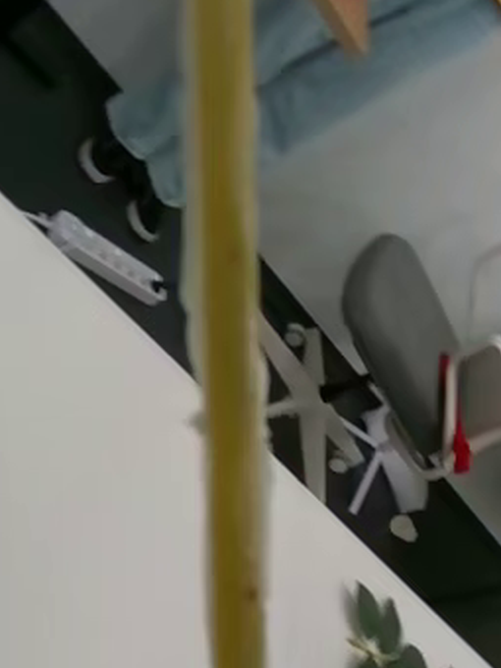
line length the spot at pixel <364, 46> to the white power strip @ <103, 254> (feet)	2.9
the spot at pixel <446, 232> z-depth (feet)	7.2
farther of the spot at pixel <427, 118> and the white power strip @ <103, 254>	spot at pixel <427, 118>
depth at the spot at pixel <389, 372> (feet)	5.4
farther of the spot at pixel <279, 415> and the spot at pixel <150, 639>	spot at pixel <279, 415>
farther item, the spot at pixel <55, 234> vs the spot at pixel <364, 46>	spot at pixel <55, 234>
